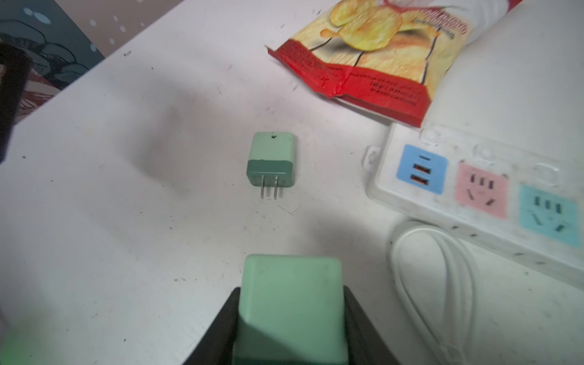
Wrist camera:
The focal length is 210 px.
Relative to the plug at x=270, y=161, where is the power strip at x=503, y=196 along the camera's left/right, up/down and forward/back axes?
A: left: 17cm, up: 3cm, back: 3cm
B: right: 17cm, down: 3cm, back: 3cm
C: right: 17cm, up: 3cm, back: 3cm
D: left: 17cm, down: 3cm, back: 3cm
B: right: 17cm, down: 3cm, back: 3cm
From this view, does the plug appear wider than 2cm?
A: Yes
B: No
A: Yes
